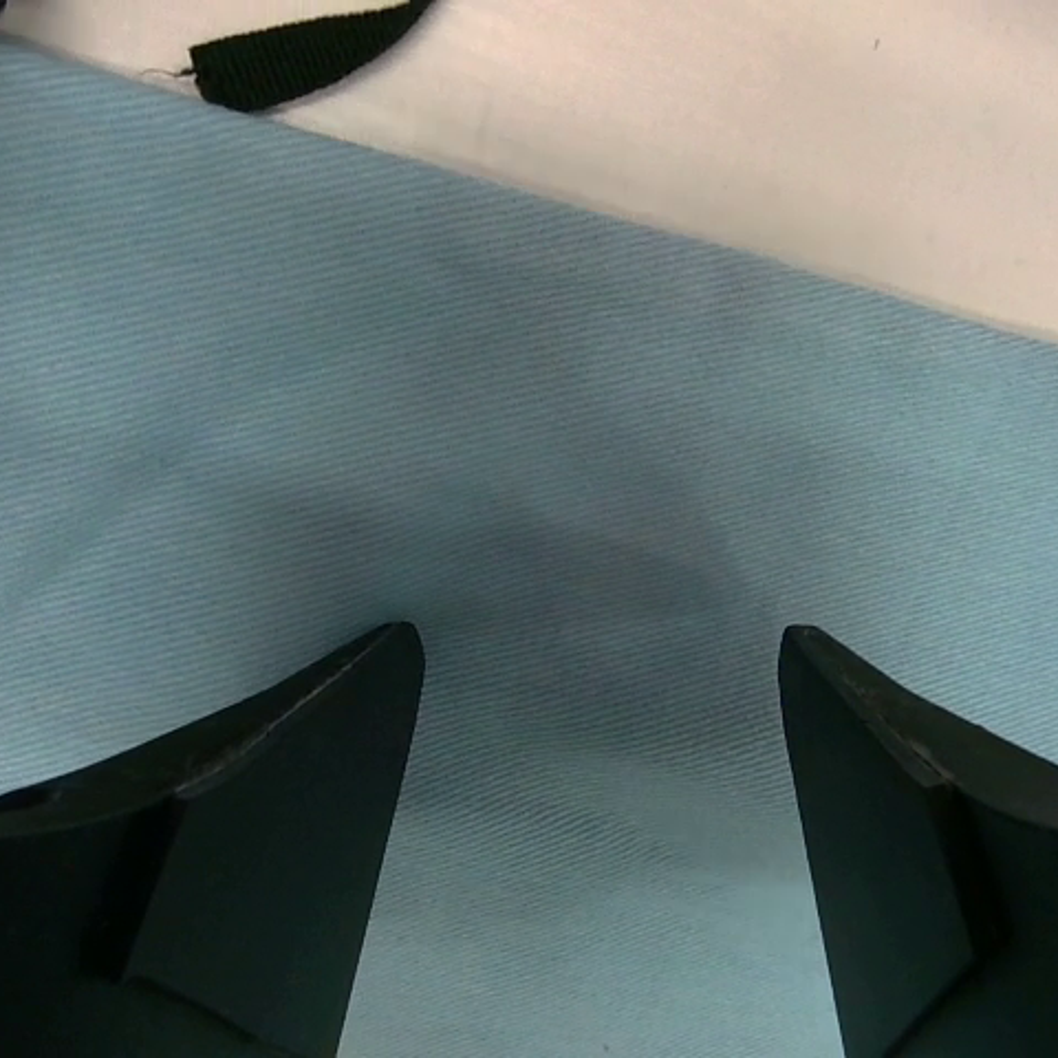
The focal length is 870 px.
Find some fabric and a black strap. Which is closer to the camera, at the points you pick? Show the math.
Fabric: at (598, 422), depth ≈ 14.9 cm
Black strap: at (298, 54), depth ≈ 12.5 cm
Depths: 12.5 < 14.9
Closer: black strap
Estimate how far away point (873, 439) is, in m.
0.16
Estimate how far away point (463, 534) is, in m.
0.15
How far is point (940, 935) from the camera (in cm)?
7.4
